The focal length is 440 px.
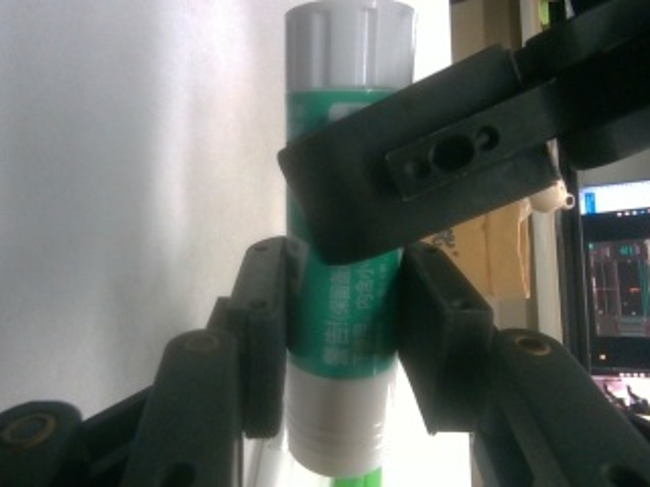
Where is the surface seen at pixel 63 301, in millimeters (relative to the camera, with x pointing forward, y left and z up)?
(95, 58, -13)

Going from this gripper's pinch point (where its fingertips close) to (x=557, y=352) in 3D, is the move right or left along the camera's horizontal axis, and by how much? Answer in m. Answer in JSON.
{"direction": "right", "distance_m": 0.031}

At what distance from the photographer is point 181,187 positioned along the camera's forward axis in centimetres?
13.0

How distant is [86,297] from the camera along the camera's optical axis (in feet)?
0.329

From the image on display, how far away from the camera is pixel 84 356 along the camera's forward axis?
0.323 ft

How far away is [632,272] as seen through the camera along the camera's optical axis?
65.95 inches

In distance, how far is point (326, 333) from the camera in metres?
0.077

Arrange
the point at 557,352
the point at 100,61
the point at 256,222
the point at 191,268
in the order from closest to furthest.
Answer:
the point at 557,352 → the point at 100,61 → the point at 191,268 → the point at 256,222

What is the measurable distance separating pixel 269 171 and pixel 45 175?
88mm

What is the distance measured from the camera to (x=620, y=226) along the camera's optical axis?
1.690 meters

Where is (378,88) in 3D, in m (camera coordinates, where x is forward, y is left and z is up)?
(0.067, -0.008, 0.023)

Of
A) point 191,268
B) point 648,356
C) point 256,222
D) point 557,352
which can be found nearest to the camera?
point 557,352

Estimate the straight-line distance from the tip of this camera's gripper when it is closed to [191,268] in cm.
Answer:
4.7

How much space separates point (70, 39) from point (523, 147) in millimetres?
101

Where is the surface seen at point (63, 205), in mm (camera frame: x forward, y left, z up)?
(97, 59, 9)

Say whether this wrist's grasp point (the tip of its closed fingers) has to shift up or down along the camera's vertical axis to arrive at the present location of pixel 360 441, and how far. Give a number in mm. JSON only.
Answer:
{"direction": "down", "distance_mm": 30}

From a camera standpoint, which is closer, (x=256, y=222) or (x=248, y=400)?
(x=248, y=400)

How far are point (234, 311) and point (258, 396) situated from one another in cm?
1.4

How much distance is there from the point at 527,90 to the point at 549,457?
47mm

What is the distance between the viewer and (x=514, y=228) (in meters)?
0.270

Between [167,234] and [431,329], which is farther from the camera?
[167,234]

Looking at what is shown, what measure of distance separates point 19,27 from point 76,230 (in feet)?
0.147

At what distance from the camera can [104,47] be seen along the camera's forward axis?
0.357ft

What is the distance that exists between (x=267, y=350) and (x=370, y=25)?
50 millimetres

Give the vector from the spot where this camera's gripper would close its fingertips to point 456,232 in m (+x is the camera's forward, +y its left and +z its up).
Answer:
(0.172, -0.080, 0.014)

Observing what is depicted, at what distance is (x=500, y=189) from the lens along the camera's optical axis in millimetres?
69

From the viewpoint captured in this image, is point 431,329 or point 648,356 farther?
point 648,356
